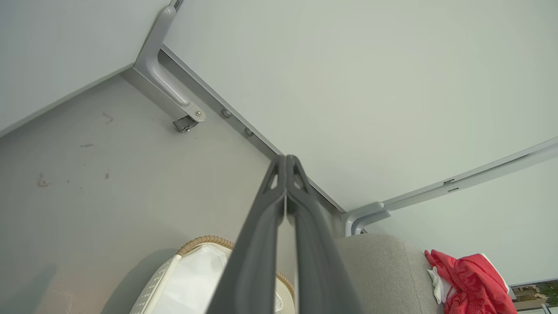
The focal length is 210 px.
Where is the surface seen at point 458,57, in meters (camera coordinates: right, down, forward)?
(0.427, -0.220, 0.487)

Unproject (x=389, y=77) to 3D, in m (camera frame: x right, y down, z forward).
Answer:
(0.287, -0.189, 0.547)

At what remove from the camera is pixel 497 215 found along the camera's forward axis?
79.5cm

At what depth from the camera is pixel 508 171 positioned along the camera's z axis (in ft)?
2.194

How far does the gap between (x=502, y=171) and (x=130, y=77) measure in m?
1.192

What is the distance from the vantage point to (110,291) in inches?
13.87

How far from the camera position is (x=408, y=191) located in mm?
804

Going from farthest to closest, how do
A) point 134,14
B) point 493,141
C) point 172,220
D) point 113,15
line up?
point 493,141
point 172,220
point 134,14
point 113,15

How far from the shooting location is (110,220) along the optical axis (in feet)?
1.313

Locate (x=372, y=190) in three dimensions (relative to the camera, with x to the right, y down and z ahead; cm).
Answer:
(36.6, 16.2, 83.1)

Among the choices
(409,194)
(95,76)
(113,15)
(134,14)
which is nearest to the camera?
(113,15)

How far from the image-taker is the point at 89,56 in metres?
0.338

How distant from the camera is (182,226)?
0.495 metres

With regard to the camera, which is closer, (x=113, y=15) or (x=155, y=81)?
(x=113, y=15)

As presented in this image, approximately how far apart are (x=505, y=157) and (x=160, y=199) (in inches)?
39.66

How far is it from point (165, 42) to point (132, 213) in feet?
1.535

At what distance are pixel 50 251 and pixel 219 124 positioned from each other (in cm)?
51.8

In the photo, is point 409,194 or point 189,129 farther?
point 409,194

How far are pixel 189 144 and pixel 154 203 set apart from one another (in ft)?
0.636

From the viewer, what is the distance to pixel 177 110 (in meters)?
0.631

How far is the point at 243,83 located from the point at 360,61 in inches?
12.92

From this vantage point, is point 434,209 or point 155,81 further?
point 434,209

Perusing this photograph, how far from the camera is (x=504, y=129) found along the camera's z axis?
1.901ft
